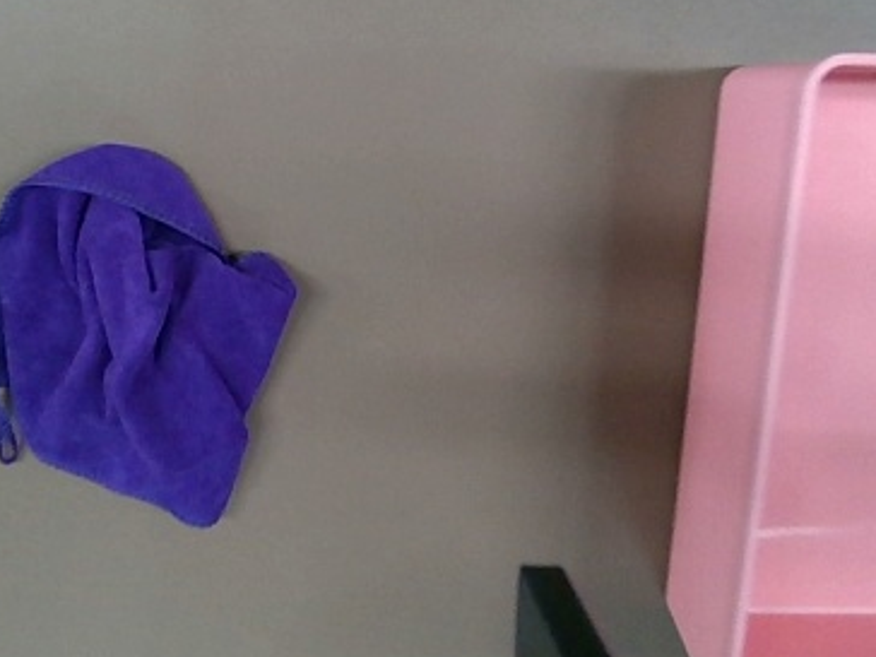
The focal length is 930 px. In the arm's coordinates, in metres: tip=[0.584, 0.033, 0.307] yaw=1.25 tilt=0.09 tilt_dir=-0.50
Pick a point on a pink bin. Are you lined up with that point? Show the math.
Pink bin: at (742, 386)
Spot straight below the gripper: (296, 235)
Offset right in the image: about 0.199 m
Offset up in the image: about -0.055 m
Image right, in the arm's axes = (cos(yaw), sin(yaw)) = (cos(1.25), sin(1.25)) = (0.315, 0.949)
Image up, in the arm's axes = (-sin(yaw), cos(yaw)) = (-0.949, 0.315)
Move = offset right * image right + offset up * image up = 0.199 * (0.315, 0.949) + (-0.055) * (-0.949, 0.315) = (0.115, 0.172) m
Goal = tip + move = (0.584, 0.033) + (0.115, 0.172) = (0.699, 0.205) m
Distance to move = sqrt(0.115^2 + 0.172^2) = 0.207 m
Lined up (within 0.02 m)? 0.207 >= 0.02, so no
